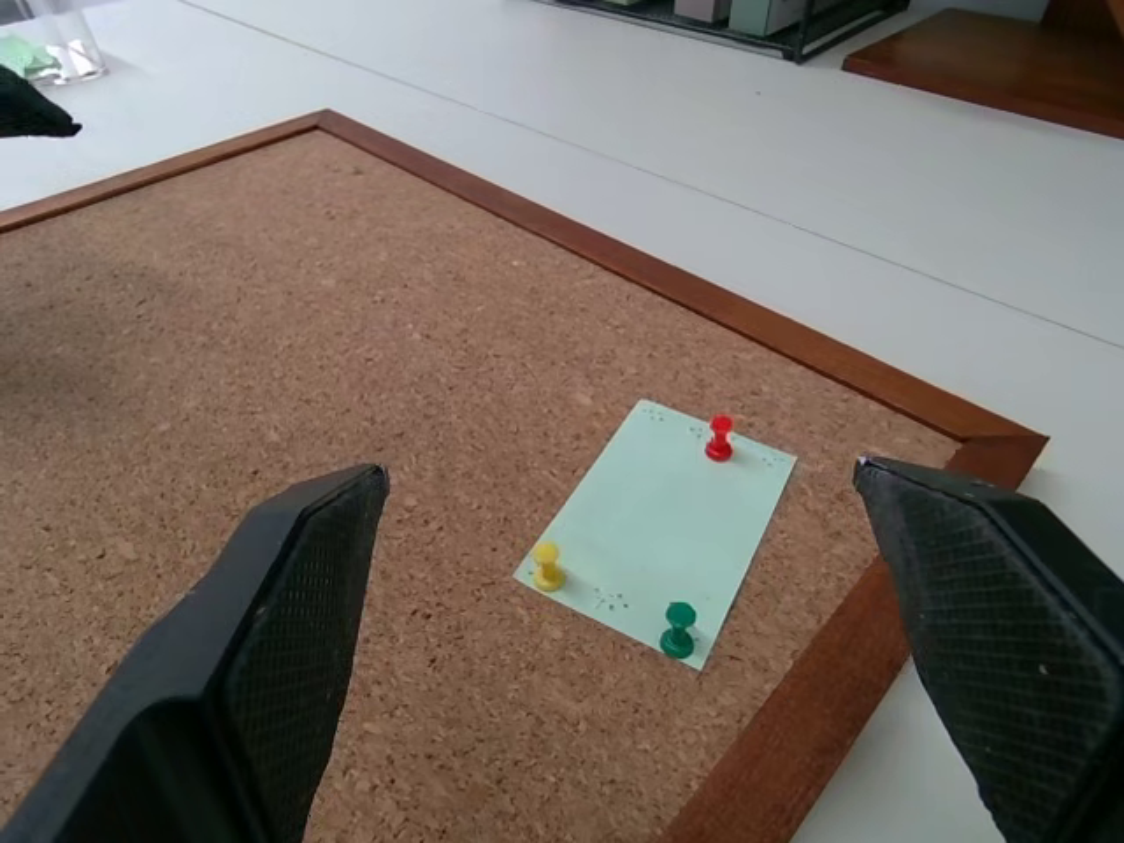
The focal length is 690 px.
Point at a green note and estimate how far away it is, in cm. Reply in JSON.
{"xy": [666, 529], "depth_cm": 18.2}
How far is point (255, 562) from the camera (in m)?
0.07
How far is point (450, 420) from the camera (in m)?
0.21
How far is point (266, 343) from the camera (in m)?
0.24
